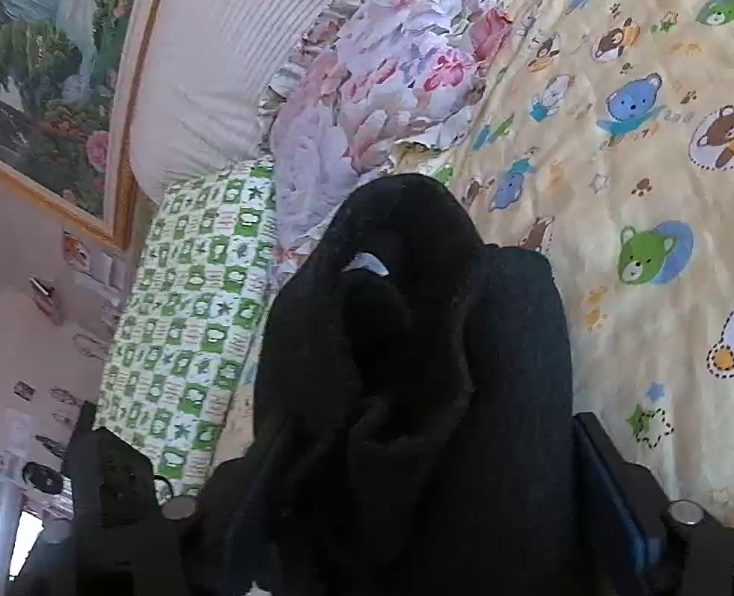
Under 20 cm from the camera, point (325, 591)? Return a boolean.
true
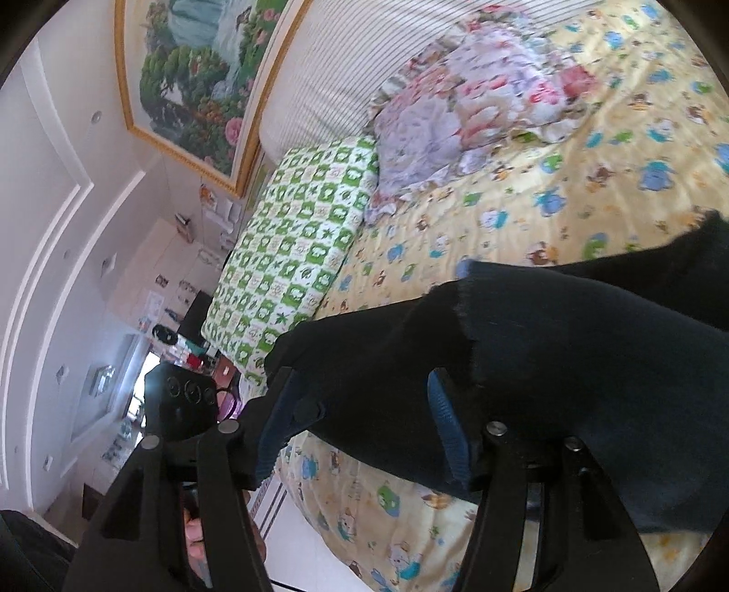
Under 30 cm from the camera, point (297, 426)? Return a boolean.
true
